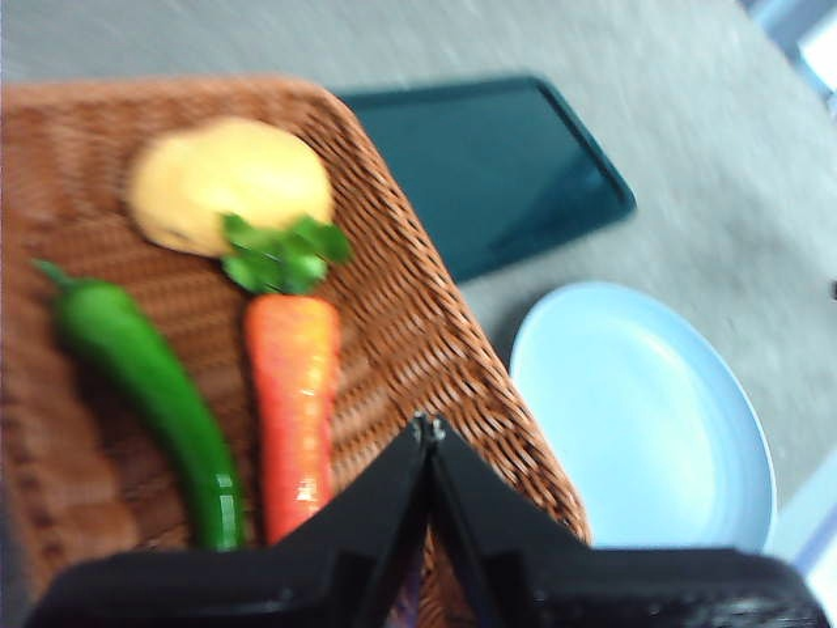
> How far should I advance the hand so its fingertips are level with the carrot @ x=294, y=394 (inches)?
4.6 in.
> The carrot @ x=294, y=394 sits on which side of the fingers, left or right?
Left.
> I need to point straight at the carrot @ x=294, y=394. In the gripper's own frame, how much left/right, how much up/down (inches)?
Left by 2.3 in / down by 2.0 in.
